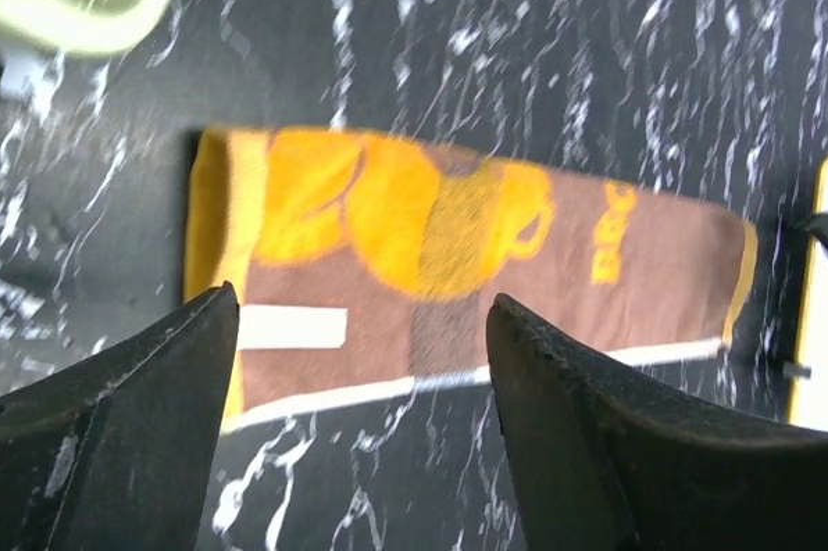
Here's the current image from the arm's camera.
Query: Sideways move to line up with the small white label, please. [millimeters] Just the number. Positive means left.
Result: 34
Query: Determine if the end effector, advanced 78 millimeters along its pointing direction, would still be short of the small white label.
Result: Nope
Query: Moving forward 40 millimeters along where it's aimed, does the hand stay short of the towel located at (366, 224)?
Result: Yep
